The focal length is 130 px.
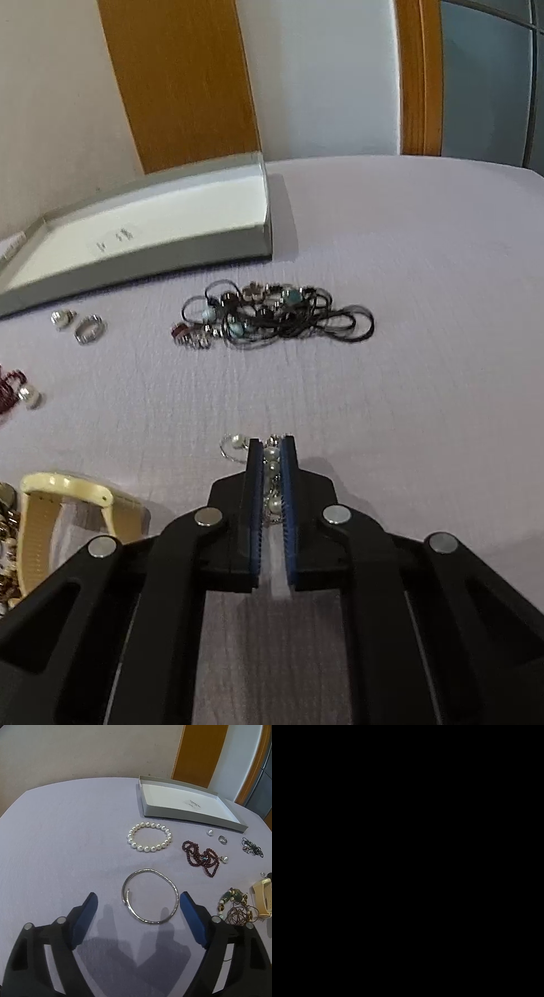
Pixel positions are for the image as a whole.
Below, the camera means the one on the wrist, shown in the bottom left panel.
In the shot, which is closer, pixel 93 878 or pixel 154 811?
pixel 93 878

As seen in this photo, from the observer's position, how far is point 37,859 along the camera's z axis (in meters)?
0.163

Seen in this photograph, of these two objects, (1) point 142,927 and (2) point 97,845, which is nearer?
(1) point 142,927

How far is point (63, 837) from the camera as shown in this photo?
19.3cm

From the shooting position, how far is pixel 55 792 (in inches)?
11.82

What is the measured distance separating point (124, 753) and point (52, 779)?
29.9cm

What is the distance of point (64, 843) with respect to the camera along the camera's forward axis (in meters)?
0.187

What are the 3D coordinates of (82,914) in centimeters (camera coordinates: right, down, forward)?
(-3.8, 3.7, 8.0)

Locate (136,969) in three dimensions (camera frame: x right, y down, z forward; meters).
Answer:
(-0.001, 0.114, 0.100)

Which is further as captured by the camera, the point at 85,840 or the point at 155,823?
the point at 155,823

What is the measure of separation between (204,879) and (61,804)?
1.124 ft

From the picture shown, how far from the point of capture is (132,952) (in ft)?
0.365

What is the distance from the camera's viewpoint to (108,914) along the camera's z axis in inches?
5.27

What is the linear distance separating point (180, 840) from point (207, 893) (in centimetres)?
10.3

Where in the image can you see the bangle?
(150, 895)

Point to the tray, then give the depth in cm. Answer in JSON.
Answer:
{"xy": [181, 814], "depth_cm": 23.4}

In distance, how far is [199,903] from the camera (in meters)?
0.149

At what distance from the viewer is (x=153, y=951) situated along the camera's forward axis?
113 millimetres

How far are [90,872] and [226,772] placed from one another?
2.021 ft
